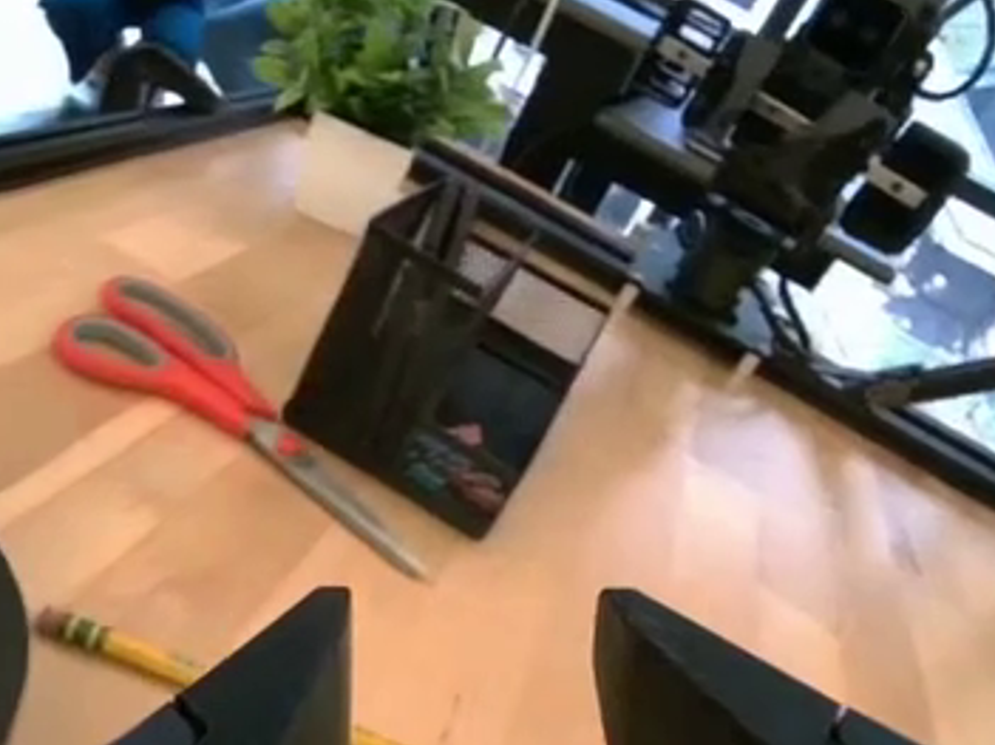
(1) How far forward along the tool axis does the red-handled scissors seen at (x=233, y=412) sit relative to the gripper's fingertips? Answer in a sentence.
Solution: Measured along the approach axis, the fingertips are short of the red-handled scissors seen at (x=233, y=412) by 27.3 centimeters.
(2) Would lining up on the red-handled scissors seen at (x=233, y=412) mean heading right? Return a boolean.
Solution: false
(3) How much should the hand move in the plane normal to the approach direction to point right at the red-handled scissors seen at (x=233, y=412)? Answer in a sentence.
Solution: It's 7.1 centimeters left and 5.5 centimeters down in the gripper's frame.
